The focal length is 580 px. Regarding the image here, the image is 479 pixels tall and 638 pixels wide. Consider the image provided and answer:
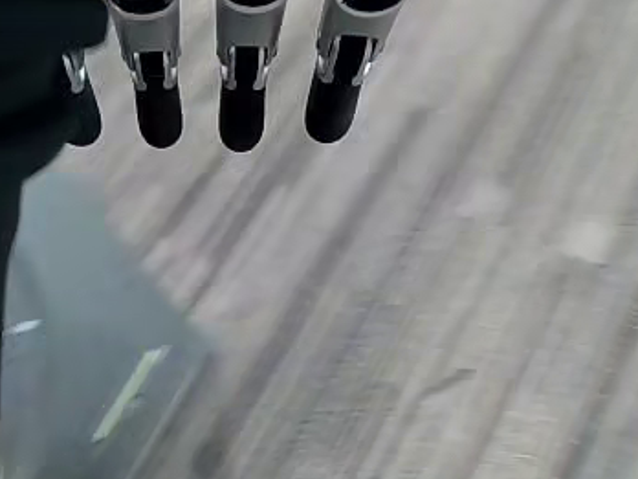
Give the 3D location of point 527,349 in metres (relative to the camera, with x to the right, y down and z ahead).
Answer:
(0.196, 0.108, 0.606)

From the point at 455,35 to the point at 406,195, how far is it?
0.801 feet

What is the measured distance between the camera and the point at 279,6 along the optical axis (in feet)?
0.48

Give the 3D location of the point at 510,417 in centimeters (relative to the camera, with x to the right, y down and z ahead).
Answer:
(17.4, 16.7, 57.6)

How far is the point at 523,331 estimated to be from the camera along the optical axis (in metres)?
0.61

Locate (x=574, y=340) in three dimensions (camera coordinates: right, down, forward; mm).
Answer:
(238, 98, 609)

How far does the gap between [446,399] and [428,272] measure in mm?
136

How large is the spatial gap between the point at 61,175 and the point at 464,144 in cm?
52.4

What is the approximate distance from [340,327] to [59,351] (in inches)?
13.33

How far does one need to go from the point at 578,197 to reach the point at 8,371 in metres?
0.59

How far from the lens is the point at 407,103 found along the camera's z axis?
0.76 m

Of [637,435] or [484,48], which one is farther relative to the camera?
[484,48]

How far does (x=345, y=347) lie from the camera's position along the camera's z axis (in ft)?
2.02

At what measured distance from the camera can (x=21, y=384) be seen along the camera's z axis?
324 mm

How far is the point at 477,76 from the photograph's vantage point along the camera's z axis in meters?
0.77

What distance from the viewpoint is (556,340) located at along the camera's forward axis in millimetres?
610

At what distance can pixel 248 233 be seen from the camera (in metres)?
0.69

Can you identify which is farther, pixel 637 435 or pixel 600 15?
pixel 600 15

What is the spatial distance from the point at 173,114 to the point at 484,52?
0.68 m

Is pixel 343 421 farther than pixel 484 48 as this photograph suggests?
No

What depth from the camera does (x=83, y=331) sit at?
360 mm
